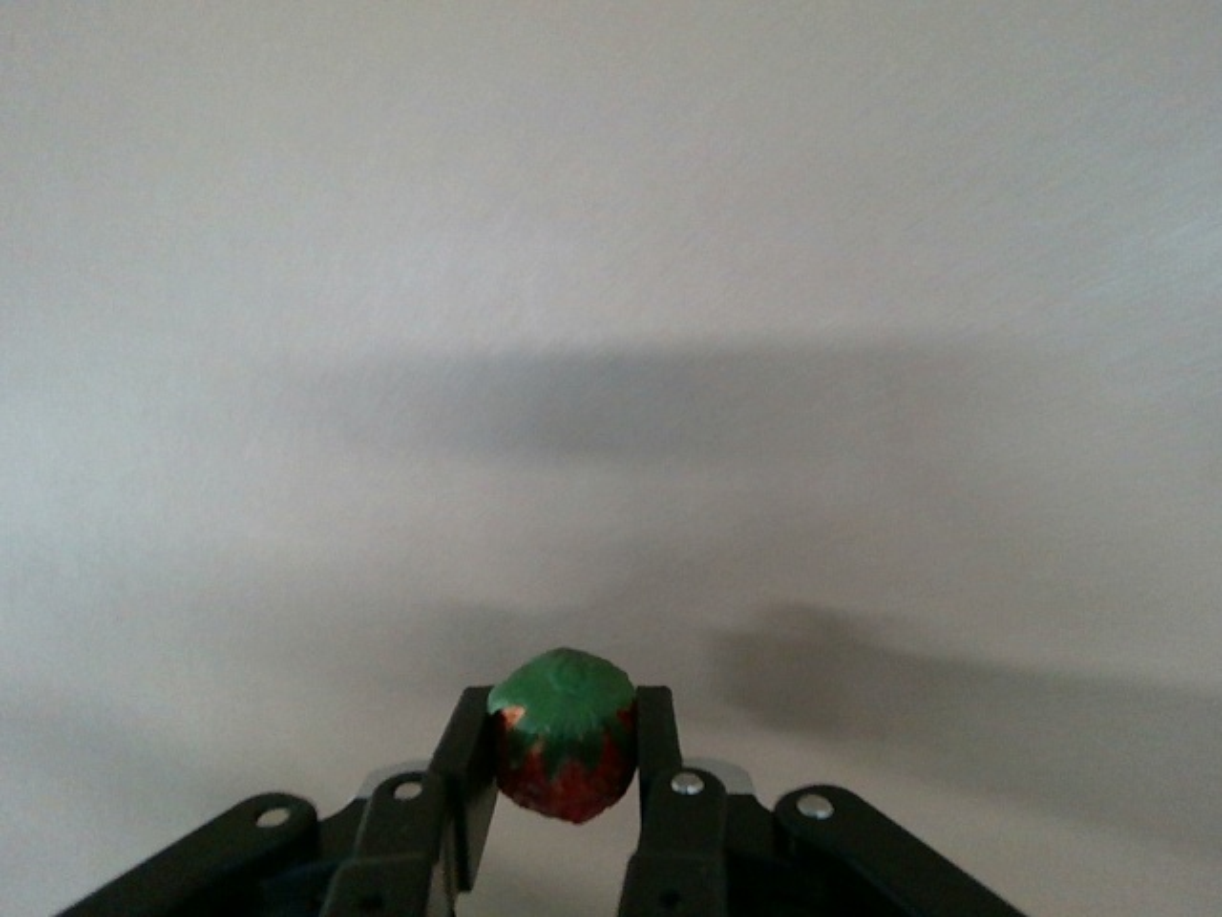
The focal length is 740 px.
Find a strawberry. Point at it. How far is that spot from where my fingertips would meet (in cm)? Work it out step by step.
Where the fingertips would meet: pixel (567, 730), depth ≈ 16.4 cm
Strawberry: pixel (566, 707), depth ≈ 14.4 cm
Forward = object depth - fingertip depth = 14.4 - 16.4 = -2.0 cm
Right of the fingertips ≈ 0.1 cm
Down from the fingertips ≈ -1.2 cm
Total distance = √(forward² + right² + down²) = √((-2.0)² + 0.1² + (-1.2)²) = 2.3 cm
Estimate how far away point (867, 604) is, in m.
0.192
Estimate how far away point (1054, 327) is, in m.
0.165
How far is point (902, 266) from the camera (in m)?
0.177
